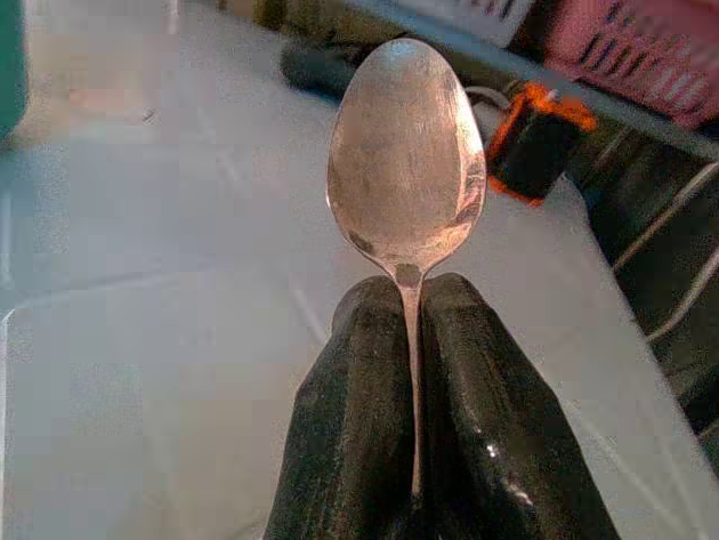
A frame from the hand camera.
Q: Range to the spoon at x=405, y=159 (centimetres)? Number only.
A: 11.7
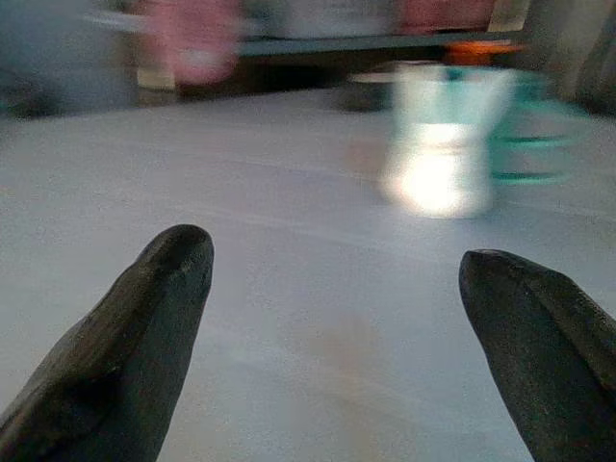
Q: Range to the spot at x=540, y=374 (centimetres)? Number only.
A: 7.0
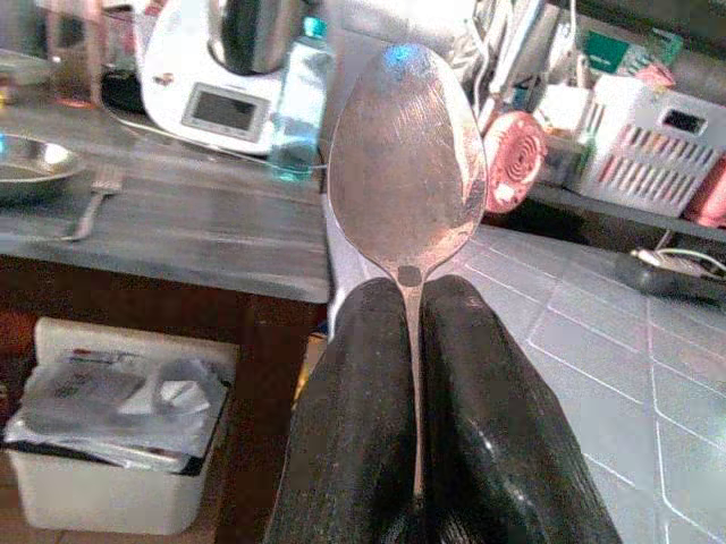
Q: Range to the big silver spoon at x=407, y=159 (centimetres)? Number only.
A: 11.7
